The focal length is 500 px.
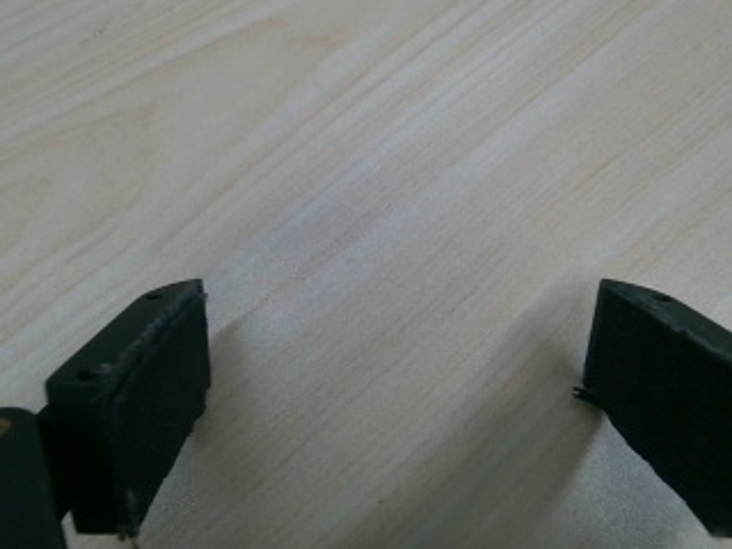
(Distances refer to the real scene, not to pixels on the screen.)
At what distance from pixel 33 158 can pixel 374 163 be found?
0.283 feet

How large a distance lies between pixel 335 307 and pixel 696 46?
0.410 ft

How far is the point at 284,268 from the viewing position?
0.113 m

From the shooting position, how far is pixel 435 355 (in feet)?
0.351

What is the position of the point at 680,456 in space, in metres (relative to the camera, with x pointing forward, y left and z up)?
(0.073, -0.046, -0.027)

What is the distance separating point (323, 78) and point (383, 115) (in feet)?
0.065

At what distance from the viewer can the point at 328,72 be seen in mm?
134

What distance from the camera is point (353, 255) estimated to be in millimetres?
115

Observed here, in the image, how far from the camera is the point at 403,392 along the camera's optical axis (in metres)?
0.104

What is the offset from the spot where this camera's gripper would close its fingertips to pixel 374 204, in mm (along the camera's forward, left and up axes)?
(6, 5, 24)

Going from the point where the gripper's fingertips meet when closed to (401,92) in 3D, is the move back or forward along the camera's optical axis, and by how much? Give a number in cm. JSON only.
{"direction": "forward", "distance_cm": 1.8}

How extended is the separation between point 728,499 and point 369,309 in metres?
0.068

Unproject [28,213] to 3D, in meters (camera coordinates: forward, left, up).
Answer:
(0.117, 0.082, 0.015)

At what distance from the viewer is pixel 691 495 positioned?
72 millimetres

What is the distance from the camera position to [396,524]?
0.312 feet

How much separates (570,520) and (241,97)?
12.4 cm

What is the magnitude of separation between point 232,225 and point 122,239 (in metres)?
0.026

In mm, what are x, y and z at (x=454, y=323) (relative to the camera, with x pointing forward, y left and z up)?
(110, -19, -11)

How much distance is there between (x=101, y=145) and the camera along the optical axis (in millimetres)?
124

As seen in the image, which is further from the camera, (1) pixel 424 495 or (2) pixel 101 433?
(1) pixel 424 495

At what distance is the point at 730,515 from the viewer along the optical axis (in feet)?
0.217

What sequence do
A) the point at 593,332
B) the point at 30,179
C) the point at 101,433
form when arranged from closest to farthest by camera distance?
1. the point at 101,433
2. the point at 593,332
3. the point at 30,179

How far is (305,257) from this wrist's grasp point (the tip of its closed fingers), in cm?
2.4

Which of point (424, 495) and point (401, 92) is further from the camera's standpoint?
point (401, 92)

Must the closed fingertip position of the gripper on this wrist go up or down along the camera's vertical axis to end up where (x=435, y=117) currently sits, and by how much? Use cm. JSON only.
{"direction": "up", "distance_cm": 4.8}

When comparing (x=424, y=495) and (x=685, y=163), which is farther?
(x=685, y=163)

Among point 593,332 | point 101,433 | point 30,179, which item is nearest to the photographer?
point 101,433
